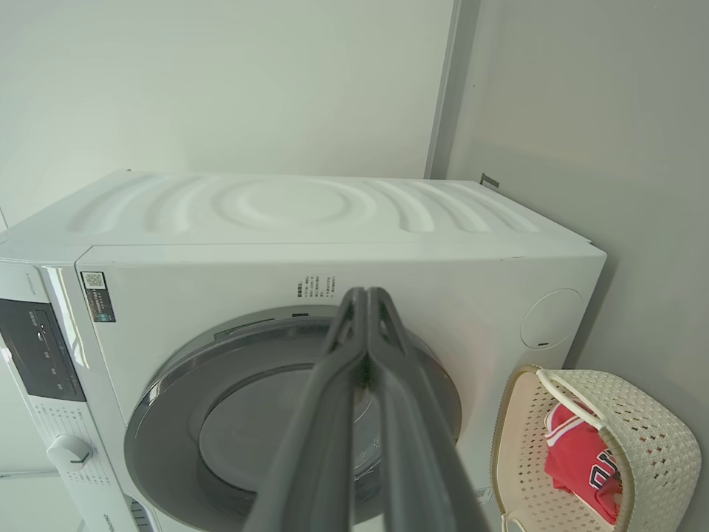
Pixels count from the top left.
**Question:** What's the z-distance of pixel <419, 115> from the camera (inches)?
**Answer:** Around 37.1 in

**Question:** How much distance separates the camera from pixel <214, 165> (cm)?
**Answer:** Around 93.1 cm

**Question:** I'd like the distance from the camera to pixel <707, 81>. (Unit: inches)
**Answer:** Around 15.9 in

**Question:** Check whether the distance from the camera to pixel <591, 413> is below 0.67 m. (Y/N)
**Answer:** Y

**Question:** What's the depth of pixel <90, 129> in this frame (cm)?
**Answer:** Around 85.3 cm

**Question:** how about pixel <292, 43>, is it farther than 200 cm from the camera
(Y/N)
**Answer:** N

